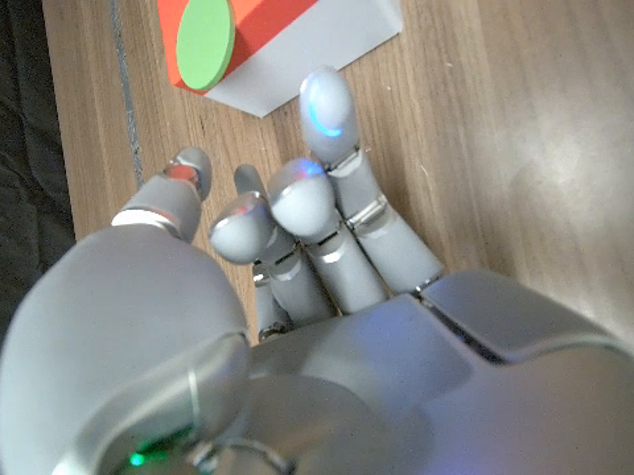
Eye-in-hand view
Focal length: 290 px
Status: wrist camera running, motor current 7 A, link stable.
Question: Depth of the point at x=21, y=292 from the viewer?
Answer: About 42.5 cm

Question: quick q: the red box seen at x=300, y=38 under 10 cm from the cam? Answer yes or no.
Answer: No

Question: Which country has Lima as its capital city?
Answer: Lima is the capital city of Peru.

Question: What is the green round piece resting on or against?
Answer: The green round piece is on the red and white box-like object.

Question: In this photo, does the spot seen at x=205, y=42 lie less than 30 cm from the point the shot was taken from? Answer yes or no.
Answer: Yes

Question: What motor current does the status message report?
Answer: The status message reports a motor current of 7 A.

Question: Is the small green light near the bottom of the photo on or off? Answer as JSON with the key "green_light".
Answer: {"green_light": "on"}

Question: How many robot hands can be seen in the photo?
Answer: There is one robot hand in the photo.

